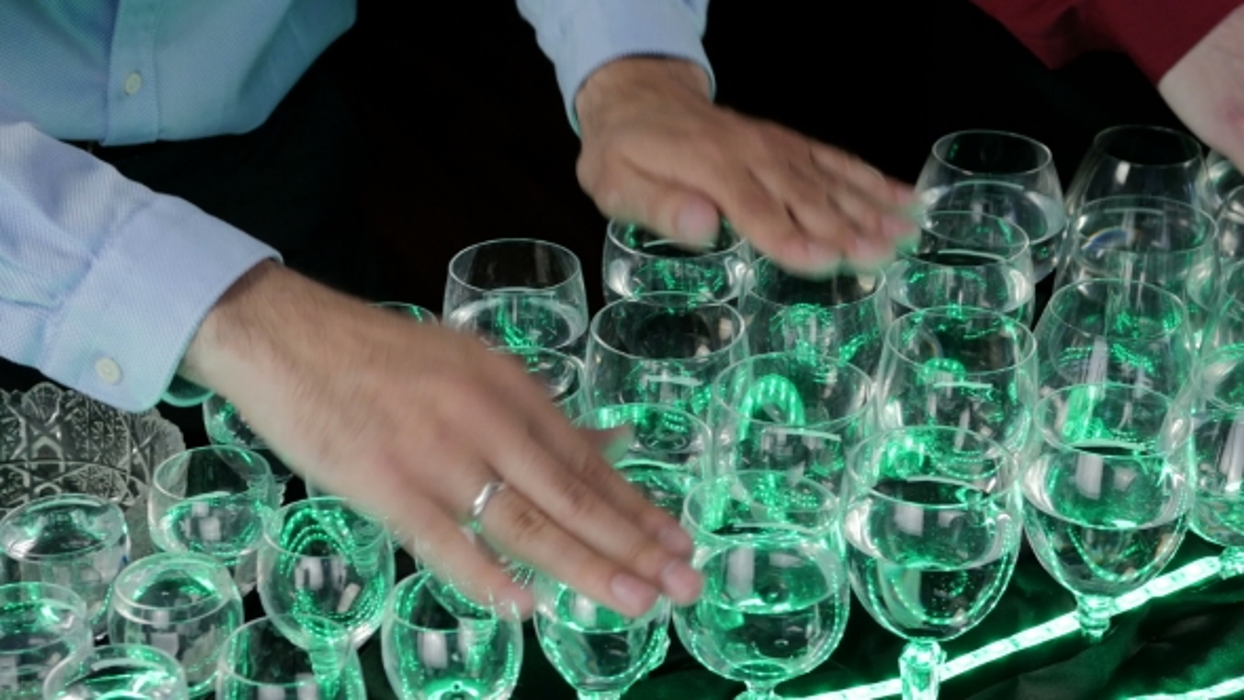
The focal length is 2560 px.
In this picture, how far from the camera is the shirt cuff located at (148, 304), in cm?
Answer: about 101.4 cm
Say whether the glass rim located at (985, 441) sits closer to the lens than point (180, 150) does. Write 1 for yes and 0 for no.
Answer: 1
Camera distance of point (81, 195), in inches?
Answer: about 40.5 in
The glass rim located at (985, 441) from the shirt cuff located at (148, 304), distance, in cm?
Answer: about 34.0 cm
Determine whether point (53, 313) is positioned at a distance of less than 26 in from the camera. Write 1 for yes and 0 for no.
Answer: 0
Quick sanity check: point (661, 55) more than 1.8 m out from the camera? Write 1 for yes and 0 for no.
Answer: 0
